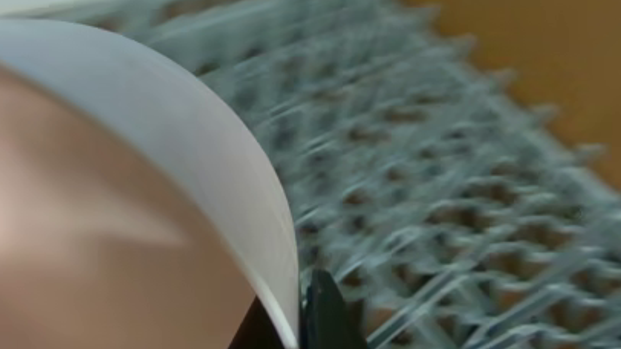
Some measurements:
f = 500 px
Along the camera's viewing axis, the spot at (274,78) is 50cm out.
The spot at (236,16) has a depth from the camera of 47cm.
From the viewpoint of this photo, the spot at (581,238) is 48cm away.
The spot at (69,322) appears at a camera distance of 13cm.
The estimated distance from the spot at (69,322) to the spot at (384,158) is 38cm.
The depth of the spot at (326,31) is 56cm.
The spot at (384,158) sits 48cm from the camera.
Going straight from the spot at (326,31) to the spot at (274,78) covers 10cm.
